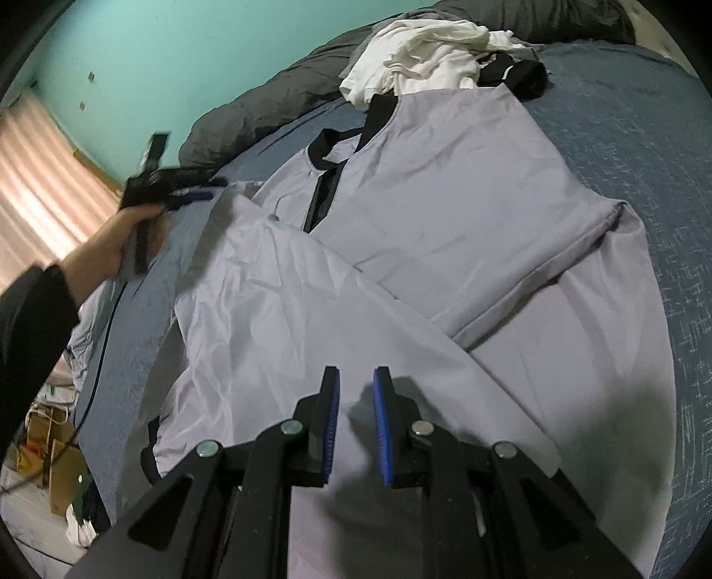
<question>Roughly how far is the black collar located at (379, 116) from the spot at (193, 241) in the actual scene?
1. 48.1cm
2. 26.5cm</question>
<answer>1</answer>
<question>How far from the camera would you say the black collar located at (379, 116) is?
1. 59.8cm
2. 15.7cm
3. 30.6cm
4. 8.1cm</question>
<answer>3</answer>
<question>what is distance of the spot at (579, 372) to the camera
1. 2.6cm
2. 4.9cm
3. 9.4cm
4. 1.4cm</question>
<answer>3</answer>
<question>Report the depth value at the spot at (557, 232).
1. 11.8cm
2. 6.3cm
3. 22.3cm
4. 42.1cm</question>
<answer>1</answer>
<question>The spot at (508, 470) and the spot at (523, 368): which one is nearer to the camera?
1. the spot at (508, 470)
2. the spot at (523, 368)</question>
<answer>1</answer>
<question>Between the spot at (457, 138) and the spot at (508, 470), what's the distance?
1. 25.8cm
2. 12.7cm</question>
<answer>1</answer>
